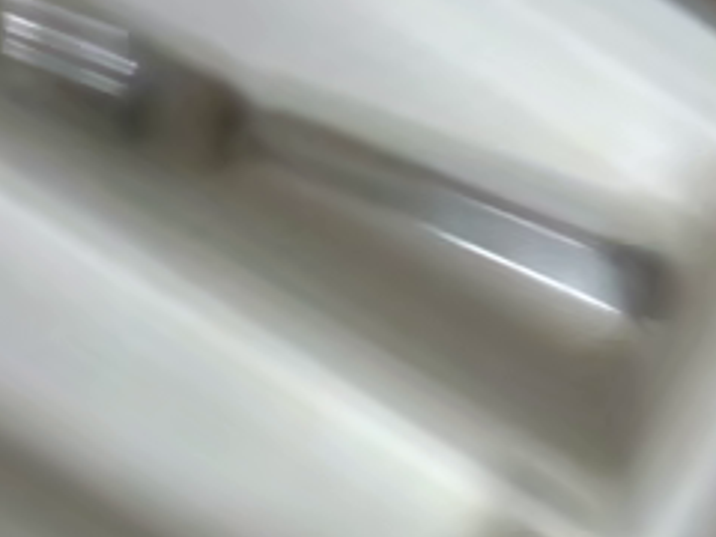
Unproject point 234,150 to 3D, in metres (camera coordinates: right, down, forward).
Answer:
(-0.032, -0.031, 0.268)

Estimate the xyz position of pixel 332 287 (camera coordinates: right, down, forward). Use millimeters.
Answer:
(-6, 5, 263)

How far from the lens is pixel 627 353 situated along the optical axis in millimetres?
261

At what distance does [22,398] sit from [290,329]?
3.17 inches

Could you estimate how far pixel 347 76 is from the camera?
0.268 m

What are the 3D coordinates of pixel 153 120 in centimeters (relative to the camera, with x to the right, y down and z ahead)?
(-5.3, -3.9, 26.9)

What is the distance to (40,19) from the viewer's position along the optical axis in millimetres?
272

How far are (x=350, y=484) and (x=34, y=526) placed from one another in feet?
0.280

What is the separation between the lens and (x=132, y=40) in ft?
0.898

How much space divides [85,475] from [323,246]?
91mm

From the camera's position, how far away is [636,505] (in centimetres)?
23.4

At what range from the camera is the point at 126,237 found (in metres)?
0.247

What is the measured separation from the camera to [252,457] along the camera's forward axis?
0.269m

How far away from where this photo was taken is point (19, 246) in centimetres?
27.0

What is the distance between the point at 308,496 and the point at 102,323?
0.236 feet

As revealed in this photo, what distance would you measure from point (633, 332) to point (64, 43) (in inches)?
6.75

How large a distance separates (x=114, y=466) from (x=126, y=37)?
0.116 meters

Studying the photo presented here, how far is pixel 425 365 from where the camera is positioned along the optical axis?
255mm
